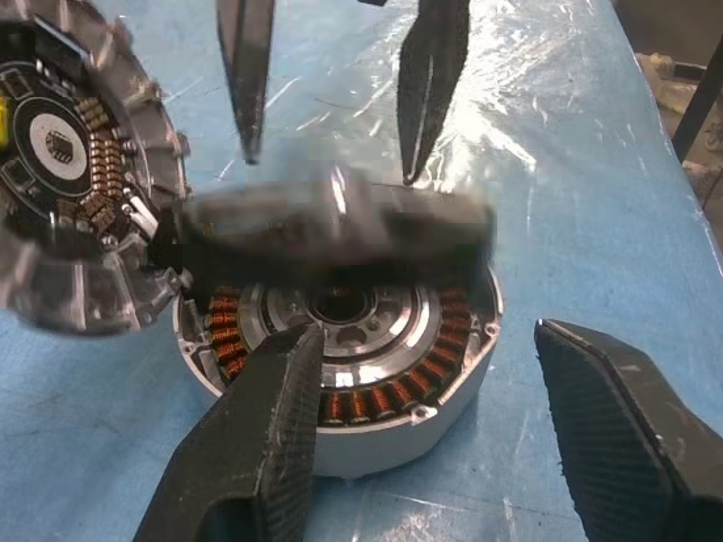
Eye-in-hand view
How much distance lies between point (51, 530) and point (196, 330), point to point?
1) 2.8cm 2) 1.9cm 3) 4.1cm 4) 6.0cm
4)
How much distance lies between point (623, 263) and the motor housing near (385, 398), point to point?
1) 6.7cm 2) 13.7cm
2)
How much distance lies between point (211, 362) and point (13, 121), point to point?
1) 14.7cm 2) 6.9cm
2)
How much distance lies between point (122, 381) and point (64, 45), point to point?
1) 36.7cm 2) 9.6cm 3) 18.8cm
2)
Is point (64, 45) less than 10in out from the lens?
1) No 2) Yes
2)
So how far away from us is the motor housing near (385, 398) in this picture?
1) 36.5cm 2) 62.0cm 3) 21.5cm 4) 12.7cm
4)
